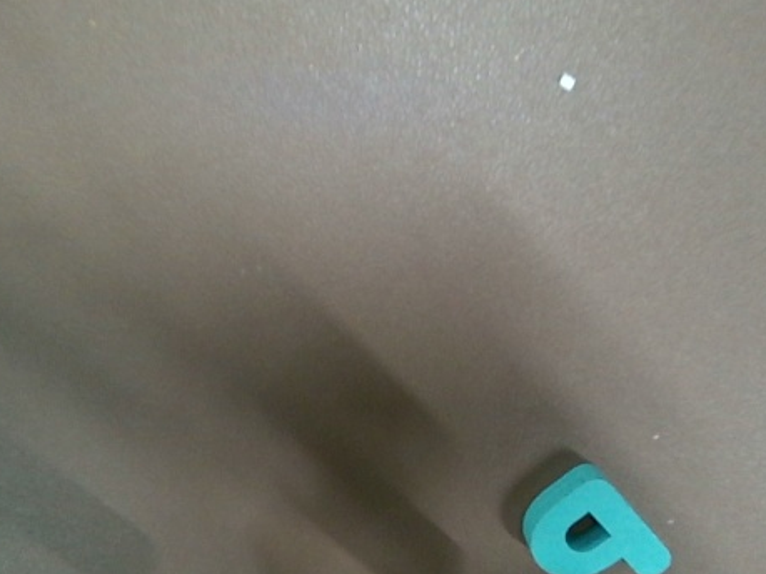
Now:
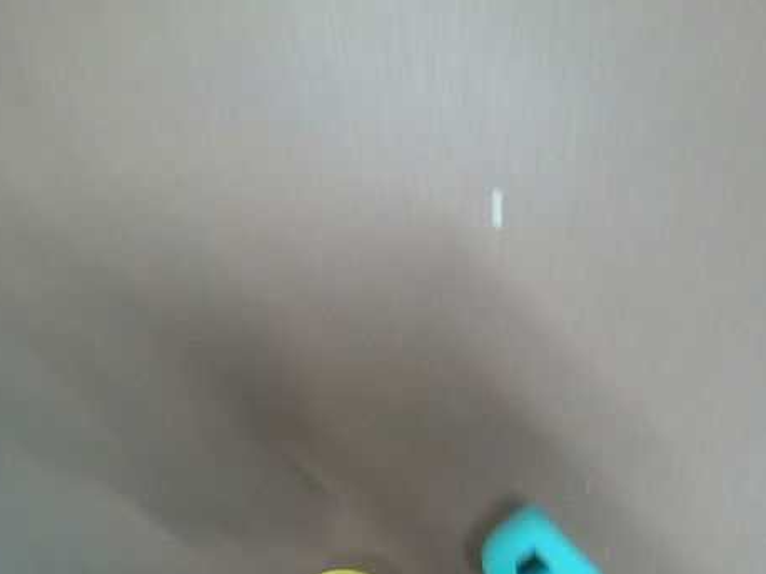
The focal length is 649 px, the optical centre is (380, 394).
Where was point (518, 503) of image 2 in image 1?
[569, 461]
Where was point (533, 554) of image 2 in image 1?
[587, 519]
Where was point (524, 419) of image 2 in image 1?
[582, 359]
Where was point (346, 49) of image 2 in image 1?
out of view
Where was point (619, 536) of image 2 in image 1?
[686, 499]
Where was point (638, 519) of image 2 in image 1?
[709, 480]
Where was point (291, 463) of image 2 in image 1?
[304, 407]
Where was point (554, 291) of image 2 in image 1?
[626, 201]
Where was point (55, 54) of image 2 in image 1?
out of view
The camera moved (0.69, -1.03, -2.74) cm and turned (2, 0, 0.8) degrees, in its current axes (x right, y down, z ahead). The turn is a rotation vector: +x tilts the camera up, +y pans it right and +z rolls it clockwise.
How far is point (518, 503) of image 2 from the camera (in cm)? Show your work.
In image 1: (569, 461)
Lens distortion: small
Corrected for the turn = (569, 461) rotated by (-2, 0, -0.8) degrees = (571, 481)
Shift in x = 571 - 518 = 53 px
Pixels from centre = 571 - 380 = 191 px
Depth = (focal length * move right - pixels from centre * move ahead) / shift = (649 * 0.69 - 191 * (-2.74)) / 53 = (447.81 - (-523.34)) / 53 = 971.15 / 53 = 18.3 cm
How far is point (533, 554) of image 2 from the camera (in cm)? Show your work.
In image 1: (587, 519)
Lens distortion: small
Corrected for the turn = (587, 519) rotated by (-2, 0, -0.8) degrees = (590, 540)
Shift in x = 590 - 533 = 57 px
Pixels from centre = 590 - 380 = 210 px
Depth = (focal length * move right - pixels from centre * move ahead) / shift = (649 * 0.69 - 210 * (-2.74)) / 57 = (447.81 - (-575.4)) / 57 = 1023.21 / 57 = 18.0 cm
